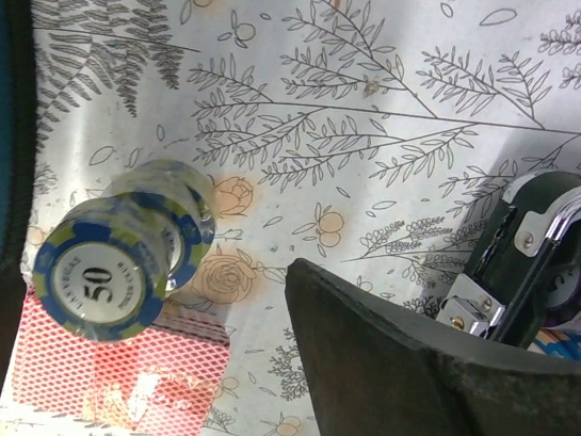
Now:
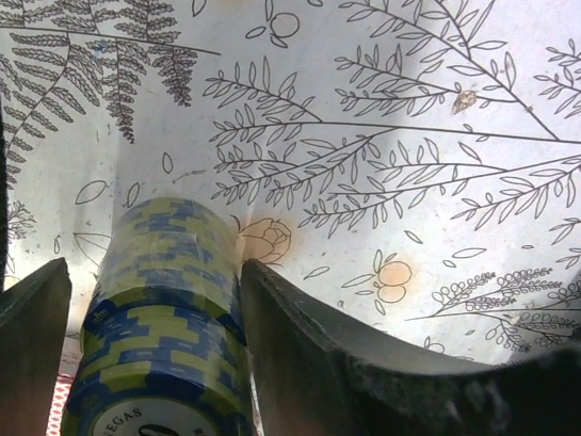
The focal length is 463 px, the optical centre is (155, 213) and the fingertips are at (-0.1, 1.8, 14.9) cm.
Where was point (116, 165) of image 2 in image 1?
[122, 134]
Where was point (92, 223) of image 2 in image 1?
[101, 181]
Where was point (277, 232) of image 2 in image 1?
[242, 188]
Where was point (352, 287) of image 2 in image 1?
[300, 233]
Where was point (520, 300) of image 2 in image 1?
[424, 243]
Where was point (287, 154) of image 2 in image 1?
[248, 126]
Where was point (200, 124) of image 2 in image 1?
[185, 103]
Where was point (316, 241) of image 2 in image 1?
[271, 195]
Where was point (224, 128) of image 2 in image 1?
[202, 106]
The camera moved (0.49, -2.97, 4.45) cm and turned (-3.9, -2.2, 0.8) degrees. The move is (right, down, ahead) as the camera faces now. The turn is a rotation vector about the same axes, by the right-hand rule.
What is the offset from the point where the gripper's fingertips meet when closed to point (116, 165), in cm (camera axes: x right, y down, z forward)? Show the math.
Same point in image 1: (122, 134)
Lens distortion: small
Without the rotation = (122, 134) rotated by (3.9, 2.2, -0.8) degrees = (138, 102)
Shift in y = 102 − 165 = -63 px
Pixels from centre = 102 − 213 = -111 px
Depth = (focal length × move down − pixels from centre × move ahead) ÷ shift = (463 × (-2.97) − (-111) × 4.45) ÷ (-63) = (-1375.11 − (-493.95)) ÷ (-63) = -881.16 ÷ (-63) = 14.0 cm
Right of the camera = (x − centre x) × depth ÷ focal length = (116 − 155) × 14.0 ÷ 463 = -1.2 cm
Down from the camera = (y − centre y) × depth ÷ focal length = (165 − 213) × 14.0 ÷ 463 = -1.5 cm
Offset = (right, down, depth) − fingertips = (-1.2, -1.5, 14.0) − (-0.1, 1.8, 14.9) = (-1.1, -3.3, -0.9) cm
Would the fingertips close on that exact spot? no
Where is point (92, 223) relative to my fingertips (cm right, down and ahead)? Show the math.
Same point in image 1: (101, 181)
Lens distortion: small
Without the rotation = (101, 181) rotated by (3.9, 2.2, -0.8) degrees = (118, 150)
Shift in y = 150 − 223 = -73 px
Pixels from centre = 150 − 213 = -63 px
Depth = (focal length × move down − pixels from centre × move ahead) ÷ shift = (463 × (-2.97) − (-63) × 4.45) ÷ (-73) = (-1375.11 − (-280.35)) ÷ (-73) = -1094.76 ÷ (-73) = 15.0 cm
Right of the camera = (x − centre x) × depth ÷ focal length = (92 − 155) × 15.0 ÷ 463 = -2.0 cm
Down from the camera = (y − centre y) × depth ÷ focal length = (223 − 213) × 15.0 ÷ 463 = 0.3 cm
Offset = (right, down, depth) − fingertips = (-2.0, 0.3, 15.0) − (-0.1, 1.8, 14.9) = (-1.9, -1.5, 0.1) cm
Would the fingertips close on that exact spot? maybe
